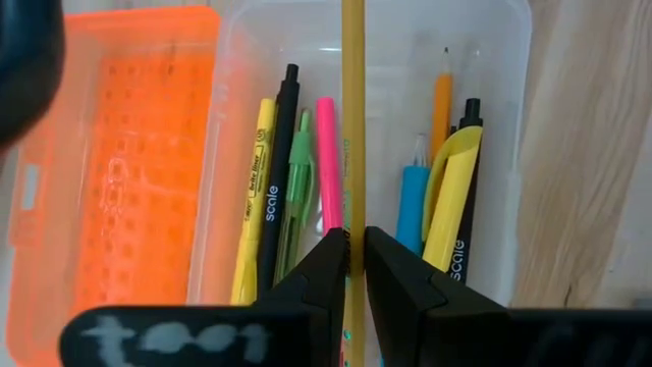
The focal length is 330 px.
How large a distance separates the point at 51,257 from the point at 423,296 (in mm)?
255

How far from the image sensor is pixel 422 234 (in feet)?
0.48

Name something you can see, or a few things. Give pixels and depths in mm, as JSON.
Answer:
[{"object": "box", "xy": [510, 61], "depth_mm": 154}]

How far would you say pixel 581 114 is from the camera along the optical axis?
145mm

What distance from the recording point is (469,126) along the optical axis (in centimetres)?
14.1

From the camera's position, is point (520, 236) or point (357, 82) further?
point (520, 236)

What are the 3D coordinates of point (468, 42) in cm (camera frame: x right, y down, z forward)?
(6.8, -7.0, 15.9)

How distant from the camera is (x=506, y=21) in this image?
15.4 cm

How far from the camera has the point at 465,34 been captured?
0.16 meters

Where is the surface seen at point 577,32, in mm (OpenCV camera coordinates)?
(112, -70, 147)

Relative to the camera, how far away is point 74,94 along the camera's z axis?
0.699 feet

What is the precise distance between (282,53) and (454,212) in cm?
12.0

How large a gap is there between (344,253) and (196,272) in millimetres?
110

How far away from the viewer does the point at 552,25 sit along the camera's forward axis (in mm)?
149

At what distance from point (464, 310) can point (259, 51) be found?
6.28 inches

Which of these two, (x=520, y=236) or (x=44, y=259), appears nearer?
(x=520, y=236)

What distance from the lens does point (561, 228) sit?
5.73 inches

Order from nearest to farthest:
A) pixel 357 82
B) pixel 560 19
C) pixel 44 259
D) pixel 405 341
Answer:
pixel 405 341
pixel 357 82
pixel 560 19
pixel 44 259
